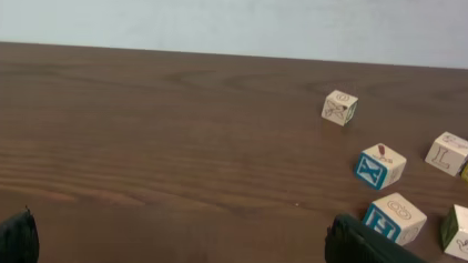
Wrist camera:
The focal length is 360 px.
[request] If the robot clears objects from left to right in the image, which does it pick first, the white block @ (450, 151) or the blue-framed block @ (372, 171)?
A) the white block B) the blue-framed block
[reply] B)
[request] If something is placed just left of the blue-framed block @ (372, 171) in the picture, is it on the side of the blue-framed block @ (372, 171) that faces the white block @ (450, 151)?
A) no B) yes
[reply] A)
